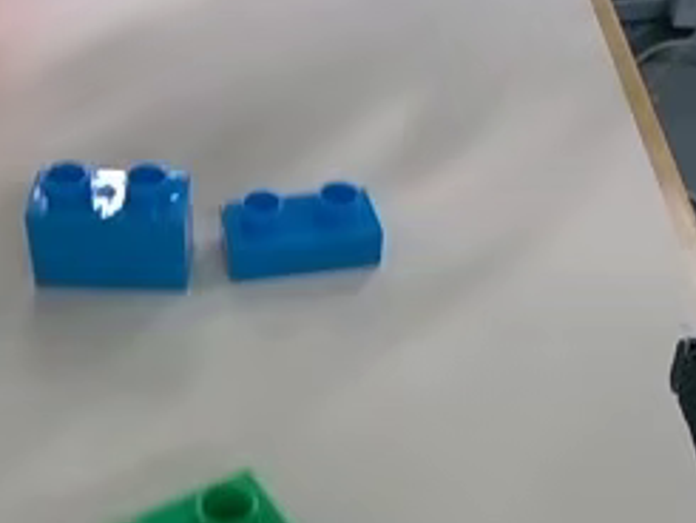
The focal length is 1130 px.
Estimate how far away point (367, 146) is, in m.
0.275
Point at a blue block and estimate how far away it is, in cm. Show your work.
Location: (103, 225)
Edge pixels: (26, 225), (191, 225)
Apparent span = 191 - 26 = 165 px
Physical span ~ 3.4 cm
Depth = focal length * physical span / apparent span = 1130 * 3.4 / 165 = 23.3 cm
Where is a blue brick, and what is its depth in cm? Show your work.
Location: (319, 231)
Edge pixels: (226, 238), (379, 221)
Apparent span = sqrt((379 - 226)**2 + (238 - 221)**2) = 154 px
Physical span ~ 3.2 cm
Depth = focal length * physical span / apparent span = 1130 * 3.2 / 154 = 23.5 cm
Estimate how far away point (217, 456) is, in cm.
20.8
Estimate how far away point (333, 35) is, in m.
0.311
